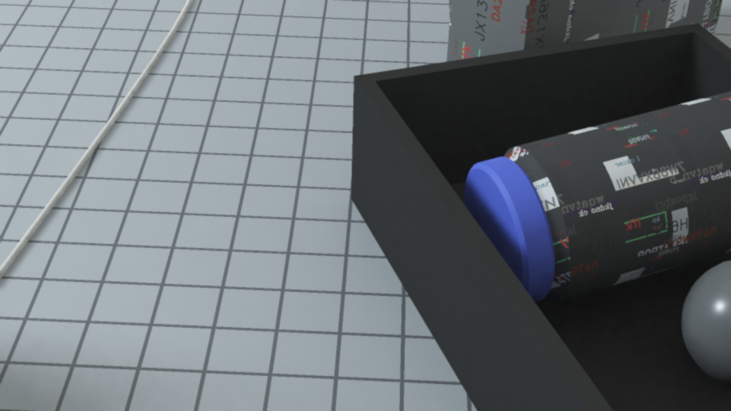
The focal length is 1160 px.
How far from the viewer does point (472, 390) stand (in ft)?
1.637

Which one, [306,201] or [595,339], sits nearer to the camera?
[595,339]

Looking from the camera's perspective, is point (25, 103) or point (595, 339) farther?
point (25, 103)

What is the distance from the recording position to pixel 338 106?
2.302ft

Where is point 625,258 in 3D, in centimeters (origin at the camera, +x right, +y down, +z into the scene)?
(11.2, 2.3, 50.2)

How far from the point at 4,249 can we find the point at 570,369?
305 mm

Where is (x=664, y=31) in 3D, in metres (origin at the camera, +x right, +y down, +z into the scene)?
(0.162, -0.094, 0.629)

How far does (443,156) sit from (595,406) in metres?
0.243

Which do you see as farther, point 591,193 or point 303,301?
point 303,301

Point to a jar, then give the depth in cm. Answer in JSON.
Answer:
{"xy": [610, 199], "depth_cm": 49.3}

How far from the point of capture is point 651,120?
1.708 feet

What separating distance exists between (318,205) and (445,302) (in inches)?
5.11

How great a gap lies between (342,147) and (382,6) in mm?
185

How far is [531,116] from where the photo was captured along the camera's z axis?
2.046 feet

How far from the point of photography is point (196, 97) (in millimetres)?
706

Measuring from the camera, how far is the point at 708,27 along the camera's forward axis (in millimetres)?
772

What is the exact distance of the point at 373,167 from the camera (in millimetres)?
577

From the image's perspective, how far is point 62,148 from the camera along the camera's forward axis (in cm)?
65.6
